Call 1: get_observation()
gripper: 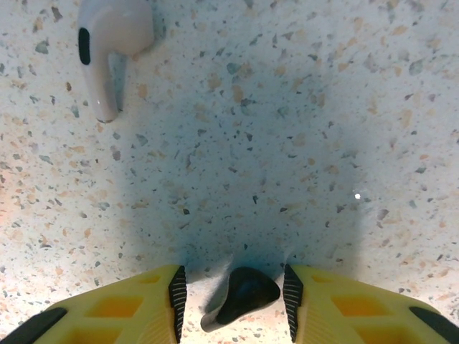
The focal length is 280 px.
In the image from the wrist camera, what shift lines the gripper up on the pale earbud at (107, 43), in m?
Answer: 0.030m to the left, 0.071m up
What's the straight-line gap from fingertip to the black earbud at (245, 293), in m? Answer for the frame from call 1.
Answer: 0.009m
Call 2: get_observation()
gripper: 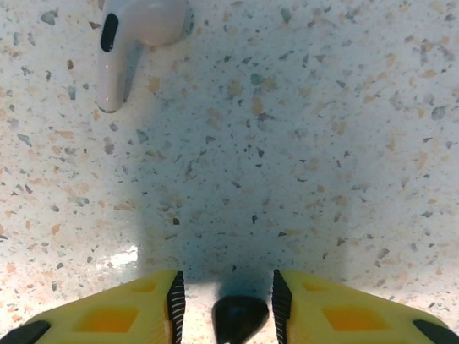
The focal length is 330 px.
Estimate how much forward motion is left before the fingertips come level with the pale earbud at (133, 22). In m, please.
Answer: 0.006m
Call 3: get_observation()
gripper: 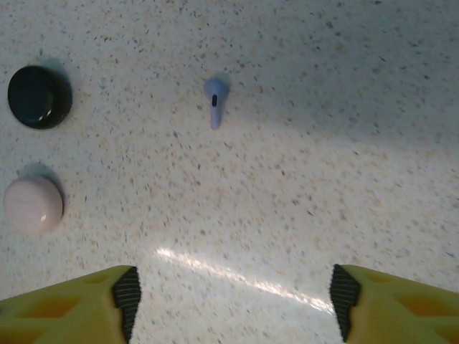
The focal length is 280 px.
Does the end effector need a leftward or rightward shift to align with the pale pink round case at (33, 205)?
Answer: left
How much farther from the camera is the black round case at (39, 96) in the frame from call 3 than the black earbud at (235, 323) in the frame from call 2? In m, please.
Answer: 0.118m
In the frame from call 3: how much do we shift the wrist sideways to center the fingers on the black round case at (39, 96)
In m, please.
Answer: 0.145m to the left
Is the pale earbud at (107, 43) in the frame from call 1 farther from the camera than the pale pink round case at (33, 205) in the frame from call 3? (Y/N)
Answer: N
